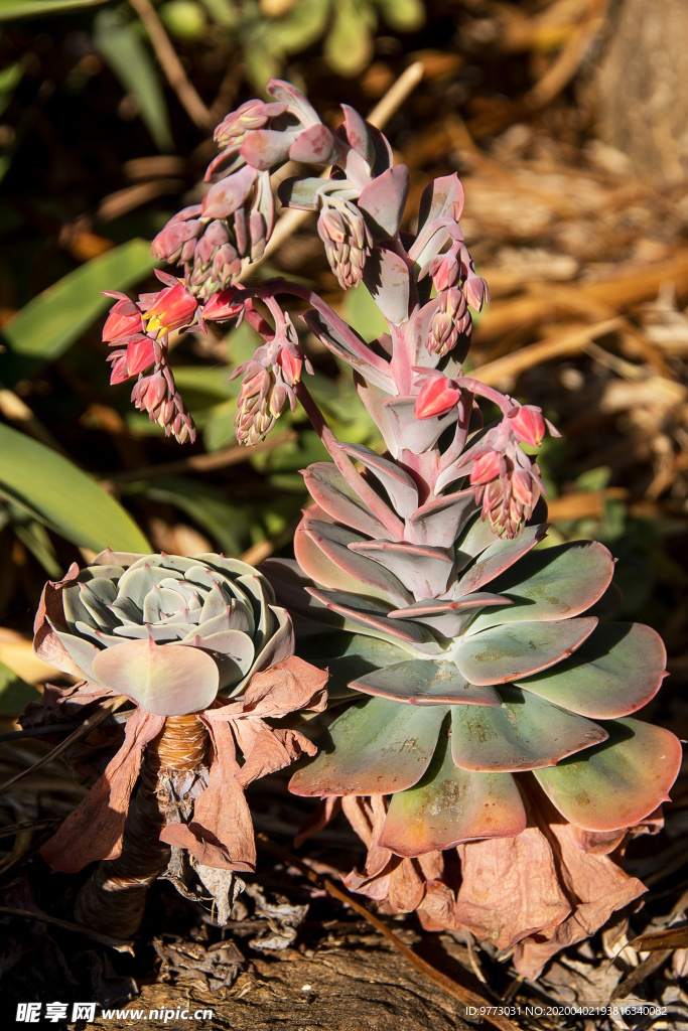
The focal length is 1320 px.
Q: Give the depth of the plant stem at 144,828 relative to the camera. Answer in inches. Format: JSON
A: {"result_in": 19.7}
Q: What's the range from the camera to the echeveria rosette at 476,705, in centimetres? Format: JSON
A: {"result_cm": 51.3}
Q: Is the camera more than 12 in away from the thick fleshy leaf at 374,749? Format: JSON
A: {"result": true}
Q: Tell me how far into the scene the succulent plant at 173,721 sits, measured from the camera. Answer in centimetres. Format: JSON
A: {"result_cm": 49.2}
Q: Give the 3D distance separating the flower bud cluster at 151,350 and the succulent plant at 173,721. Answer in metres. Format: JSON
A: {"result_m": 0.139}
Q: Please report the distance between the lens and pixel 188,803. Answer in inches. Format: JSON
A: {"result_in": 19.8}
